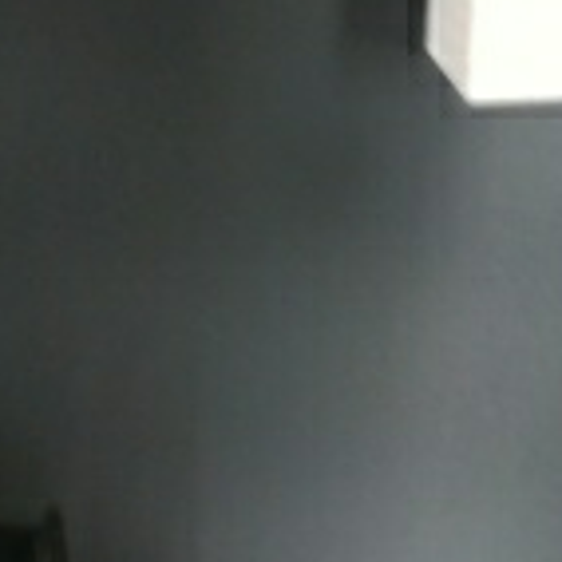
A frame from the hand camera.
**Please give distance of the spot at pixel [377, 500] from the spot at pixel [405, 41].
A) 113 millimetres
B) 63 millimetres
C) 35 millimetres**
B) 63 millimetres

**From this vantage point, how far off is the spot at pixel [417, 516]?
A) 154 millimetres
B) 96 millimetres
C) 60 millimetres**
A) 154 millimetres

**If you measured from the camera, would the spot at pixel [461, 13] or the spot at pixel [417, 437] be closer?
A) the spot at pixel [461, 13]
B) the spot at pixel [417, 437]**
A) the spot at pixel [461, 13]

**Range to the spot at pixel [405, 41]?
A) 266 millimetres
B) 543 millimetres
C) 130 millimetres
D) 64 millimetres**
C) 130 millimetres

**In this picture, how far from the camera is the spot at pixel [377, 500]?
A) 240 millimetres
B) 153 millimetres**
B) 153 millimetres

